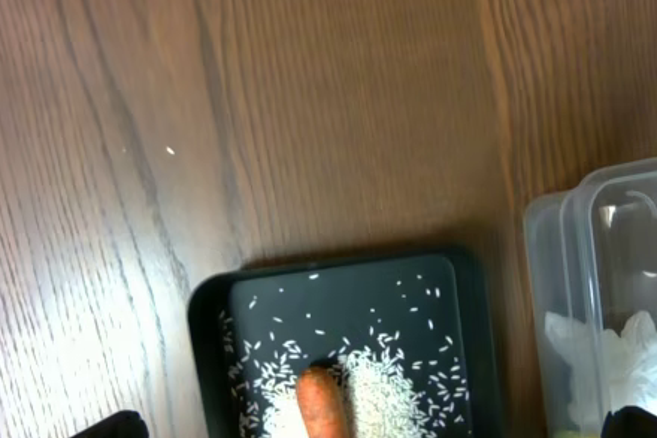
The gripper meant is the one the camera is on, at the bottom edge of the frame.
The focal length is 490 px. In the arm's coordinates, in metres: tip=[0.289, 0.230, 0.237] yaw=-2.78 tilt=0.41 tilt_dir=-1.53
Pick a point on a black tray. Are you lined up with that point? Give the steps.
Black tray: at (318, 295)
Going straight down, the gripper lands at: (323, 288)
Offset right in the picture ≈ -0.003 m
Offset up in the picture ≈ -0.004 m
Picture right, in the arm's axes = (cos(yaw), sin(yaw)) = (cos(-2.78), sin(-2.78)) = (-0.935, -0.354)
Picture up, in the arm's axes = (-sin(yaw), cos(yaw)) = (0.354, -0.935)
Move = offset right × picture right + offset up × picture up = -0.003 × (-0.935, -0.354) + (-0.004) × (0.354, -0.935) = (0.001, 0.005) m
New position = tip + move = (0.289, 0.230) + (0.001, 0.005) = (0.290, 0.235) m
Length of the move = √(0.001² + 0.005²) = 0.005 m
Lined up (within 0.02 m)? 0.005 < 0.02, so yes
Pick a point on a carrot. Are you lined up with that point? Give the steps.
Carrot: at (318, 395)
Going straight down, the gripper lands at: (323, 288)
Offset right in the picture ≈ -0.003 m
Offset up in the picture ≈ -0.067 m
Picture right, in the arm's axes = (cos(yaw), sin(yaw)) = (cos(-2.78), sin(-2.78)) = (-0.935, -0.354)
Picture up, in the arm's axes = (-sin(yaw), cos(yaw)) = (0.354, -0.935)
Move = offset right × picture right + offset up × picture up = -0.003 × (-0.935, -0.354) + (-0.067) × (0.354, -0.935) = (-0.021, 0.064) m
New position = tip + move = (0.289, 0.230) + (-0.021, 0.064) = (0.268, 0.294) m
Length of the move = √((-0.021)² + 0.064²) = 0.067 m
Lined up (within 0.02 m)? 0.067 ≥ 0.02, so no
